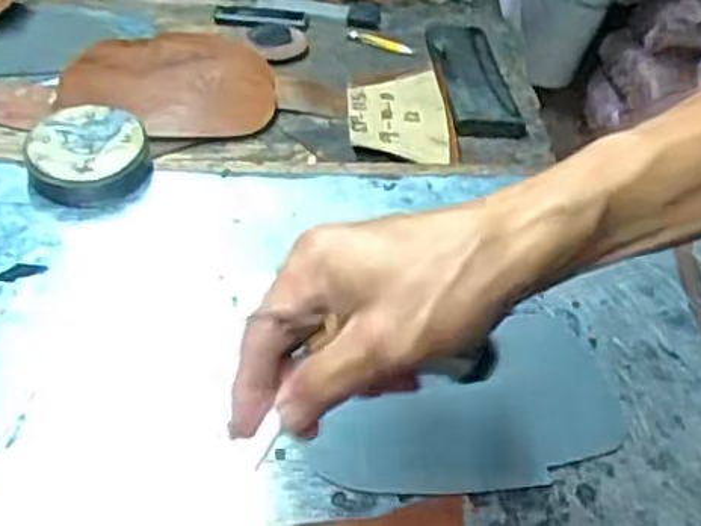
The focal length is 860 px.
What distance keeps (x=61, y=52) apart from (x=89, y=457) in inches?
15.76

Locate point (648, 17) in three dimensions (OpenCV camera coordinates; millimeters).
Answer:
(764, -630, 2222)

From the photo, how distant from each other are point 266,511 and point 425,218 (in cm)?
16.1

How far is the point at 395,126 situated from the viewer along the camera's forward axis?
0.636m

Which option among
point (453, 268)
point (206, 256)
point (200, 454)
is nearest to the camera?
point (453, 268)

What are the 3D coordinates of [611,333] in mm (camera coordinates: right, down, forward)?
(145, 39, 484)

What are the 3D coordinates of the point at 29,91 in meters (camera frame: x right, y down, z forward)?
(-0.247, -0.132, 0.652)

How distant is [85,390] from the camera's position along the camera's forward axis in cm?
44.5

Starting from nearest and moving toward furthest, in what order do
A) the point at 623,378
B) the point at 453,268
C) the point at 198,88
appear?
1. the point at 453,268
2. the point at 623,378
3. the point at 198,88

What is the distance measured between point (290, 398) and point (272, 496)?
0.083 metres

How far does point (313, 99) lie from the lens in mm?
670

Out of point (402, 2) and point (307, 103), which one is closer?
point (307, 103)

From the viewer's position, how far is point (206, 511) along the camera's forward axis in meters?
0.397

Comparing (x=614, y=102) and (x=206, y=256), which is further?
(x=614, y=102)

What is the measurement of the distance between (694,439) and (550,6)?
192.0 centimetres

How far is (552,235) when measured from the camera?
0.325 metres

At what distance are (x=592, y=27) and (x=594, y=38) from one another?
2.7 centimetres

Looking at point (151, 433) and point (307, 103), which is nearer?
point (151, 433)

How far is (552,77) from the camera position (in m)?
2.294

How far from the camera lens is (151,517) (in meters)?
0.395

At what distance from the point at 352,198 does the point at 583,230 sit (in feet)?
0.812

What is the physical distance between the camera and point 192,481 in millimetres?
409

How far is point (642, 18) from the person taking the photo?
222.2cm
